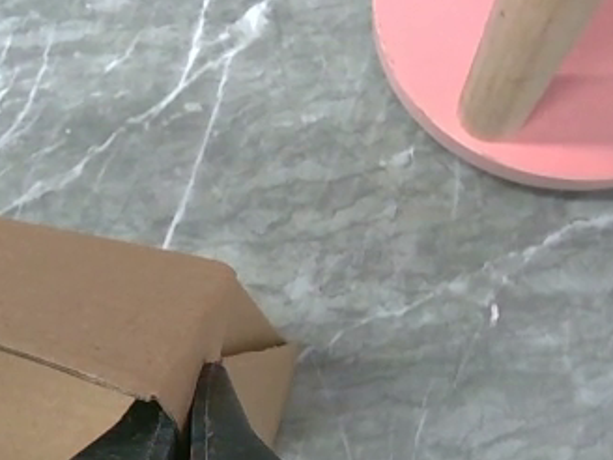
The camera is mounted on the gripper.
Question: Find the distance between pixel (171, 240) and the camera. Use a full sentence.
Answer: The range from the camera to pixel (171, 240) is 35.7cm.

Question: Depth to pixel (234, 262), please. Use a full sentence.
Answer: The range from the camera to pixel (234, 262) is 35.3cm.

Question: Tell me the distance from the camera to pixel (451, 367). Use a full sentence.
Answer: The camera depth at pixel (451, 367) is 33.7cm.

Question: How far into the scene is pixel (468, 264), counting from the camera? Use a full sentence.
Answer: The camera depth at pixel (468, 264) is 34.8cm.

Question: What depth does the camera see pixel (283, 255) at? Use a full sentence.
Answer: In this image, the depth of pixel (283, 255) is roughly 35.3cm.

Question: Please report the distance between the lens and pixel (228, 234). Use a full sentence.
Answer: Pixel (228, 234) has a depth from the camera of 35.6cm.

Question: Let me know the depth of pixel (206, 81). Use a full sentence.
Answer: From where the picture was taken, pixel (206, 81) is about 37.6cm away.

